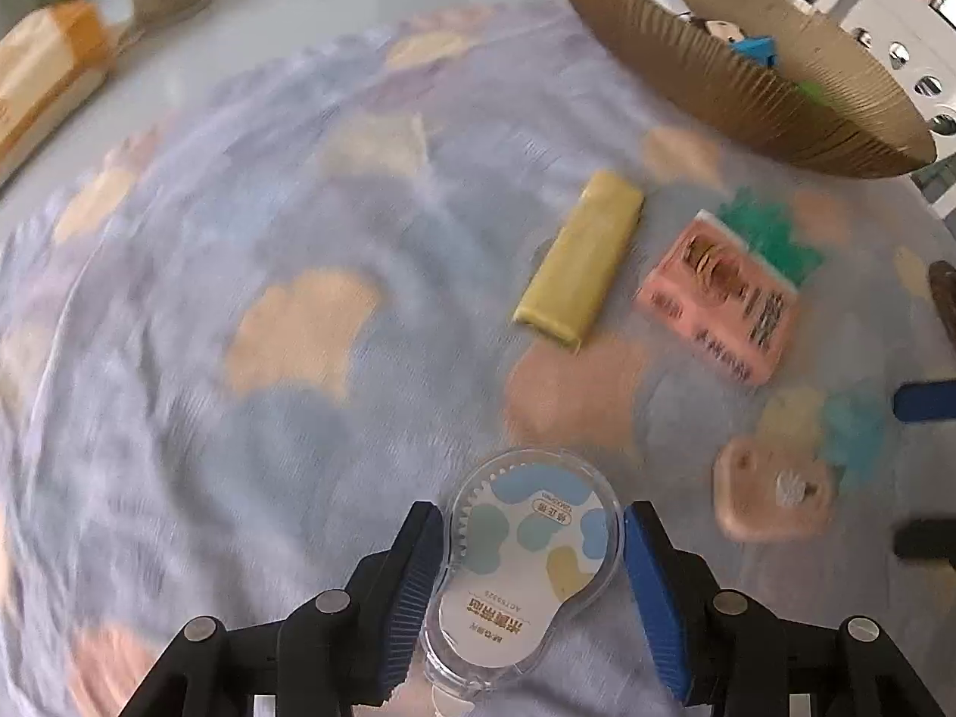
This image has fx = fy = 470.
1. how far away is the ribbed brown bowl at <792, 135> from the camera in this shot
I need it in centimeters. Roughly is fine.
16 cm
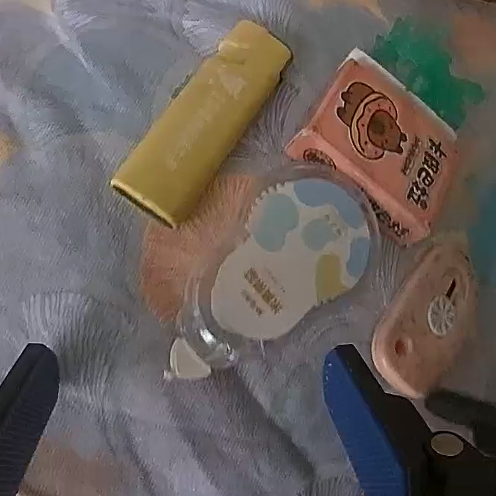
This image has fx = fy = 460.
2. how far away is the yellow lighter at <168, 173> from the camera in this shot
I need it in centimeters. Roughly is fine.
13 cm
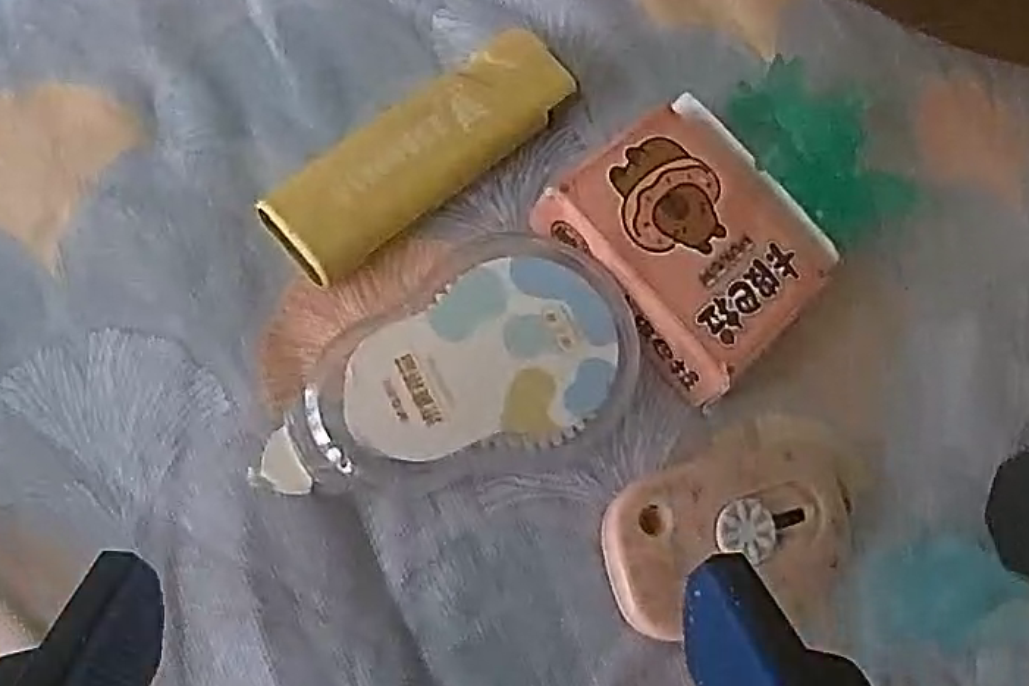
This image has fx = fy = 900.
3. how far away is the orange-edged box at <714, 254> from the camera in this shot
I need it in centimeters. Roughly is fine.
18 cm
